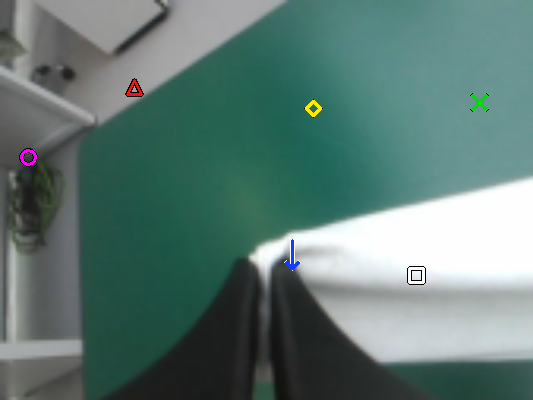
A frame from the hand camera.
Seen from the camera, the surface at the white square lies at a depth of 0.13 metres.
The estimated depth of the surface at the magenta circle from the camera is 2.26 metres.
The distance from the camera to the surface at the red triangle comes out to 2.11 metres.
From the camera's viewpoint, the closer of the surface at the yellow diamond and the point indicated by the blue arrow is the point indicated by the blue arrow.
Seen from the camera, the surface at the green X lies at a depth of 0.39 metres.
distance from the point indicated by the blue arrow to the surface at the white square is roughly 0.05 metres
